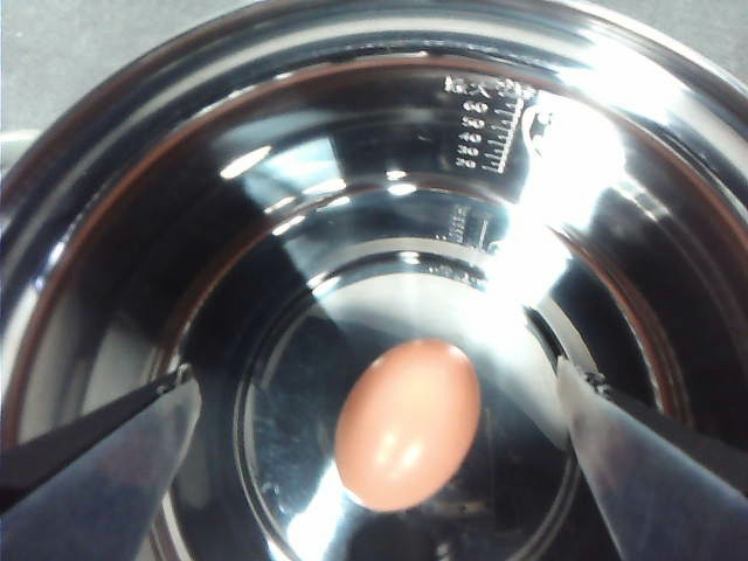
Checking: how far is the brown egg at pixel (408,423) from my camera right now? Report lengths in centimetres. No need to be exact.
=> 16 centimetres
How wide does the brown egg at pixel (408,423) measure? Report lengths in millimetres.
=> 44 millimetres
